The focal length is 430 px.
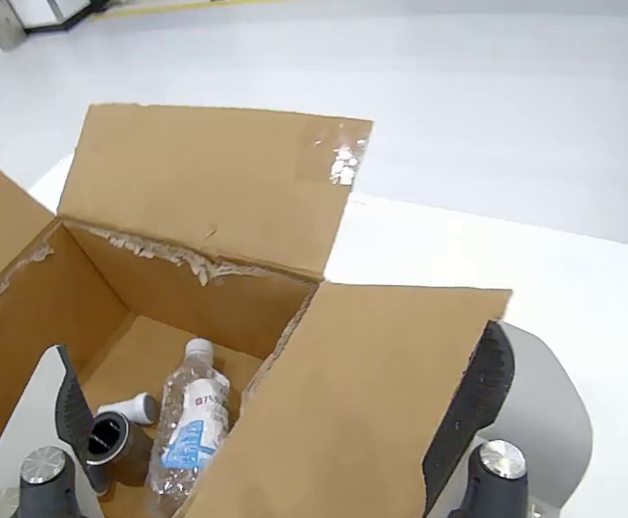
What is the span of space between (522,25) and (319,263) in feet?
7.79

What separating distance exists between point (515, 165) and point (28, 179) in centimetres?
221.5

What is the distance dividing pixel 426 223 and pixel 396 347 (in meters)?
0.33

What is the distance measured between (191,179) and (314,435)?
0.24 metres

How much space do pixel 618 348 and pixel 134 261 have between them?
0.47m

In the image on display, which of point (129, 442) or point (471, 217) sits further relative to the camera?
point (471, 217)

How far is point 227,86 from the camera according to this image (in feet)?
7.82

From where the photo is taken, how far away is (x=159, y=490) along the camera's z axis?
34.9 centimetres

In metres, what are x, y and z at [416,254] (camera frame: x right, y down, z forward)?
(0.114, -0.001, 0.520)

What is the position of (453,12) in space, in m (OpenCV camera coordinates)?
(0.703, -1.257, 2.417)

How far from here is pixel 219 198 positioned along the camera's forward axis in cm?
35.6

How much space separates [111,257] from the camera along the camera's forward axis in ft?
1.44

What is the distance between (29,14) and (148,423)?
14.483ft

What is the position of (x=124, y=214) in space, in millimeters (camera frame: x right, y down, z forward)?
(-177, -39, 390)

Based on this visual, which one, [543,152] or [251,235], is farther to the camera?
[543,152]

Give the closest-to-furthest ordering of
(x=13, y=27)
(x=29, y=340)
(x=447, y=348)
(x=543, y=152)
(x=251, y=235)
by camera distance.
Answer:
(x=447, y=348) → (x=251, y=235) → (x=29, y=340) → (x=543, y=152) → (x=13, y=27)

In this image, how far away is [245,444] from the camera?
22.8cm

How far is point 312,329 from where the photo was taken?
0.27 meters

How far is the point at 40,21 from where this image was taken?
11.762 ft

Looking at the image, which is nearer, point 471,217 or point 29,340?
point 29,340

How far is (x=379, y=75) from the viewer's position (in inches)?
84.09

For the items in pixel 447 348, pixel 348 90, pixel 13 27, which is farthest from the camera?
pixel 13 27

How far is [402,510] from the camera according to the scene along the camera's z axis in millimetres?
187
